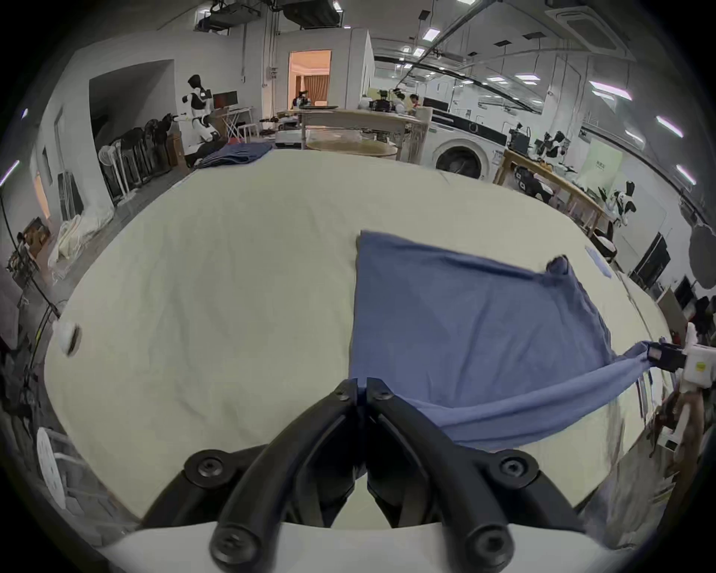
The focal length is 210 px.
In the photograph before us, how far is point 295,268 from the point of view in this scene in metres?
0.317

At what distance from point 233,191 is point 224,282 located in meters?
0.343

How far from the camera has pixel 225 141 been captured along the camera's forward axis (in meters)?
2.472

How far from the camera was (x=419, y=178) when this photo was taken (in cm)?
69.3

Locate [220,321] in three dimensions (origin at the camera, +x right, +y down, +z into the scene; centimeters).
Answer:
(-18.0, 4.5, 23.9)

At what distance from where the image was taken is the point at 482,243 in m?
0.444

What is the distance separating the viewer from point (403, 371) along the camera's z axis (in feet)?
0.771

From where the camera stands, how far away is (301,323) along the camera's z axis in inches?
10.18

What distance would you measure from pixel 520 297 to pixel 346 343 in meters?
0.350

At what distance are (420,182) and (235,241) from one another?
1.994 feet

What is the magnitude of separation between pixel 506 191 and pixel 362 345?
1.071 meters

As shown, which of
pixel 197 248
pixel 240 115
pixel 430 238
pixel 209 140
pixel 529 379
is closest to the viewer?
pixel 529 379

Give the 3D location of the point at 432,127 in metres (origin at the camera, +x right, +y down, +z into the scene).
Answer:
(0.474, -1.025, 1.066)

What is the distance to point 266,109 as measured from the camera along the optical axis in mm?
3912

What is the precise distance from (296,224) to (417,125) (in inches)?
56.05

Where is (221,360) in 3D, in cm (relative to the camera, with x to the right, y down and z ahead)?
(-16.1, 8.7, 20.7)

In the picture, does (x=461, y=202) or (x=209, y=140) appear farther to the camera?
(x=209, y=140)

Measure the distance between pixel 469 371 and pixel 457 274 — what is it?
179 millimetres

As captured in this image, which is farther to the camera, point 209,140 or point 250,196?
point 209,140

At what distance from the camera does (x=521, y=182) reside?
317.5 centimetres

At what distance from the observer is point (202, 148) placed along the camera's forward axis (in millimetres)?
2172

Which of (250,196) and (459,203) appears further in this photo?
(459,203)

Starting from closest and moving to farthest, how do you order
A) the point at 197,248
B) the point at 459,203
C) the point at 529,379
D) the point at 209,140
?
1. the point at 529,379
2. the point at 197,248
3. the point at 459,203
4. the point at 209,140
